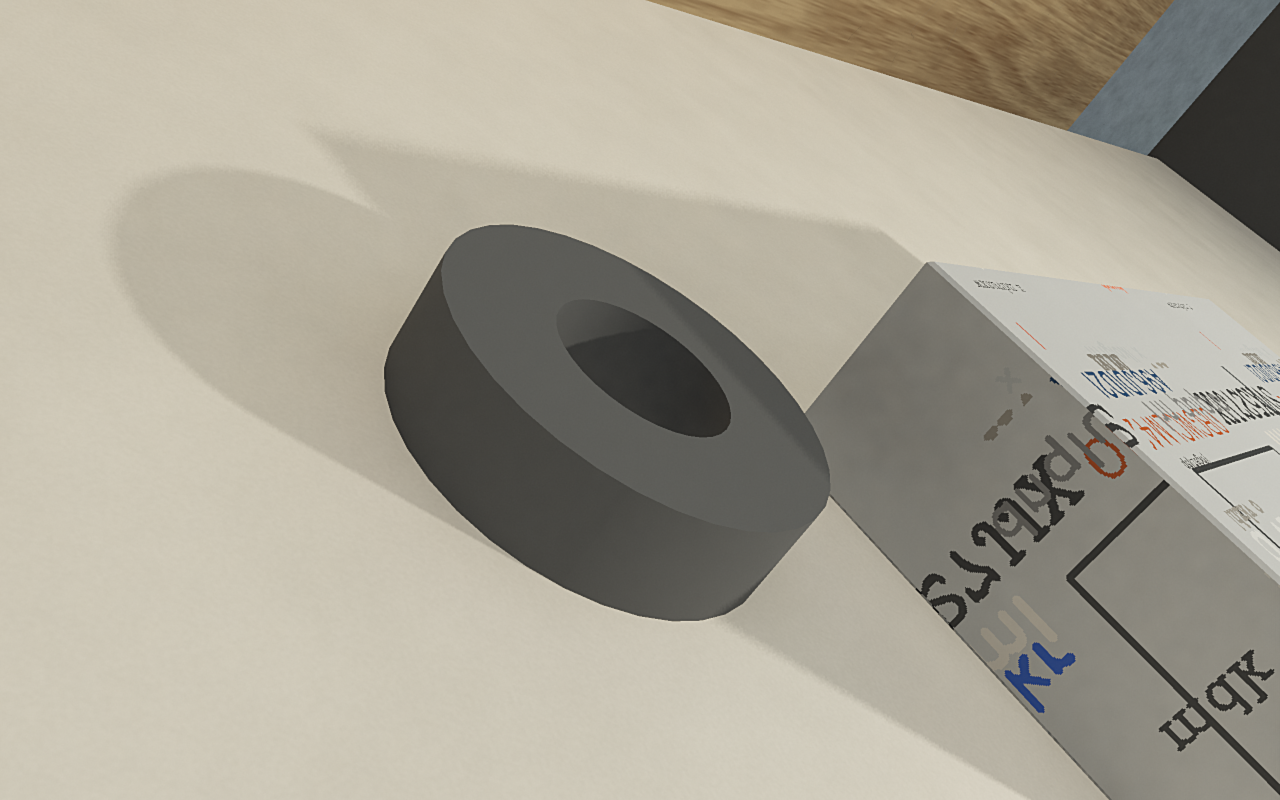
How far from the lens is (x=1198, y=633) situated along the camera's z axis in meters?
0.197

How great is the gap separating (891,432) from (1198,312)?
0.172 metres

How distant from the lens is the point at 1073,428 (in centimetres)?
20.8

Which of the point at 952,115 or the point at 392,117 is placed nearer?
the point at 392,117

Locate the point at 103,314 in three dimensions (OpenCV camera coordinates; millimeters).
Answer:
(-70, -11, 159)

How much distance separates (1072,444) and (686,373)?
0.219 ft

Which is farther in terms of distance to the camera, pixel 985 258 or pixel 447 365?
pixel 985 258

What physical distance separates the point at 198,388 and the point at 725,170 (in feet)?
0.790

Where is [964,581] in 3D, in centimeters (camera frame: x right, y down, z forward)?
(5.8, 3.3, 22.0)

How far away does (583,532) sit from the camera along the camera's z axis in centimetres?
16.4

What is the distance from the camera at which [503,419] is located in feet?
0.531

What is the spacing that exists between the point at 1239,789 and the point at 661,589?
0.101 metres

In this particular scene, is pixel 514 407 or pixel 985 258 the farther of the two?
pixel 985 258

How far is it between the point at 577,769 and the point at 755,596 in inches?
2.30

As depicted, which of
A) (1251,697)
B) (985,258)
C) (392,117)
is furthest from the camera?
(985,258)

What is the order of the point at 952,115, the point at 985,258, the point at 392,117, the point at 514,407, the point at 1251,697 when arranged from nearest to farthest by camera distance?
the point at 514,407, the point at 1251,697, the point at 392,117, the point at 985,258, the point at 952,115

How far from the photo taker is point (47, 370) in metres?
0.145

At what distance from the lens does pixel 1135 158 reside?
4.116 feet

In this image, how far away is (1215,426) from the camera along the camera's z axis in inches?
9.75

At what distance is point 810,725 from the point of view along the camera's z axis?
0.576 feet

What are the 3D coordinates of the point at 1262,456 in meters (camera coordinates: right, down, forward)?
(0.127, 0.012, 0.251)

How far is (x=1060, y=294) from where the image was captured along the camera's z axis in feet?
0.864

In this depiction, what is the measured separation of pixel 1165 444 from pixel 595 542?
0.361ft
